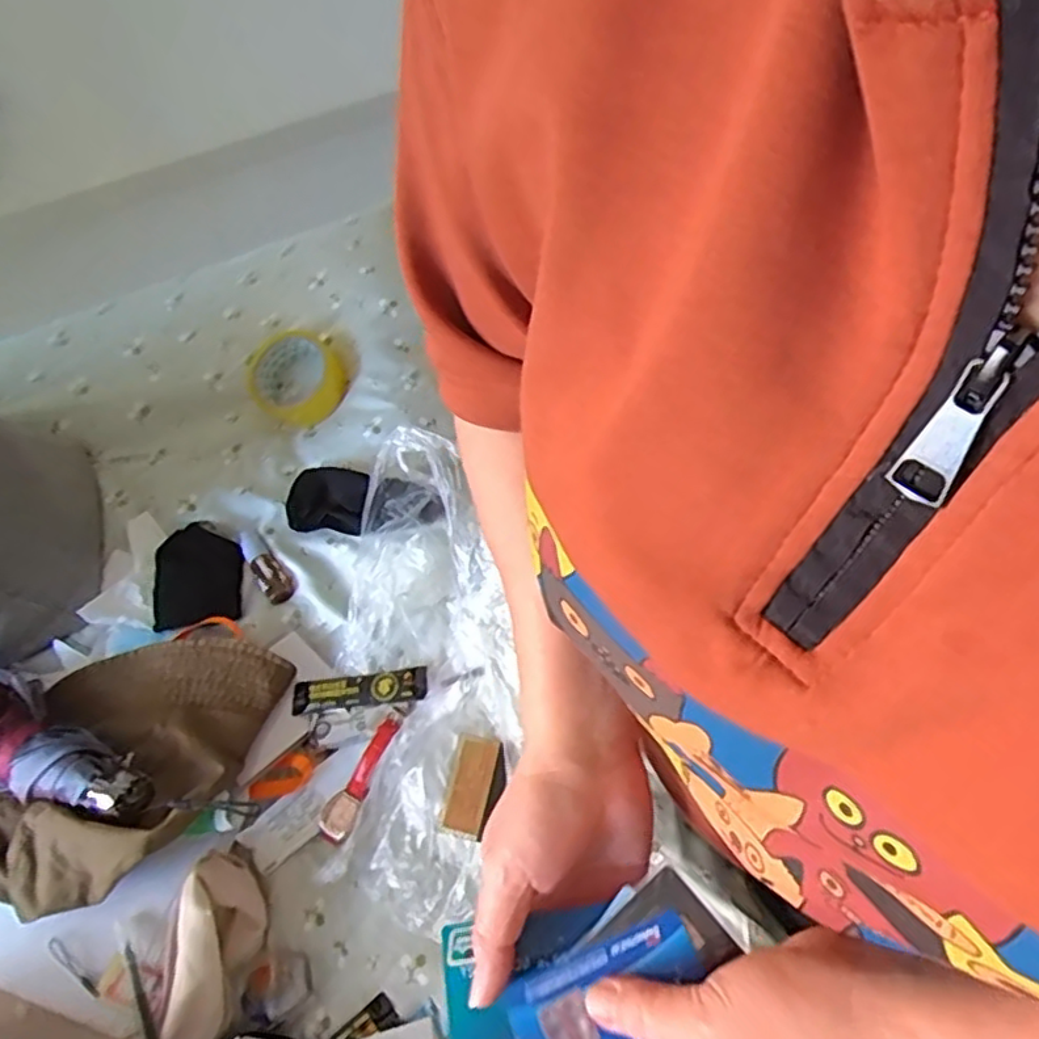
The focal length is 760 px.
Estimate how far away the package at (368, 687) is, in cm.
66.9
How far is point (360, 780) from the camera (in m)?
0.634
